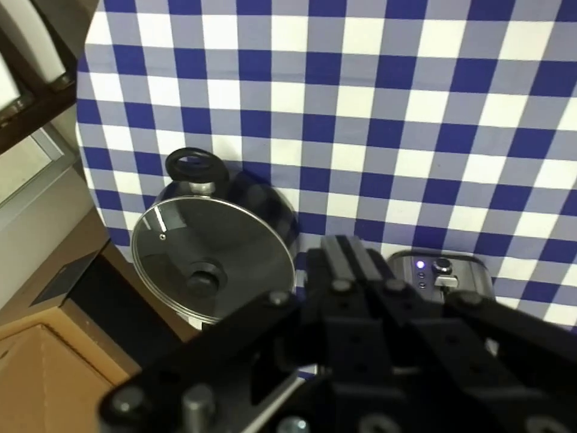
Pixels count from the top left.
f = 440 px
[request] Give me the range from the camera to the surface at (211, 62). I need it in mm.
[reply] About 579 millimeters.
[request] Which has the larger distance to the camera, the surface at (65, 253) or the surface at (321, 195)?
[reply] The surface at (65, 253).
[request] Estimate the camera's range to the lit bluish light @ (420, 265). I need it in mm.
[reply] About 622 millimeters.
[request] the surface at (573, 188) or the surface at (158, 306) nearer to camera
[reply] The surface at (573, 188).
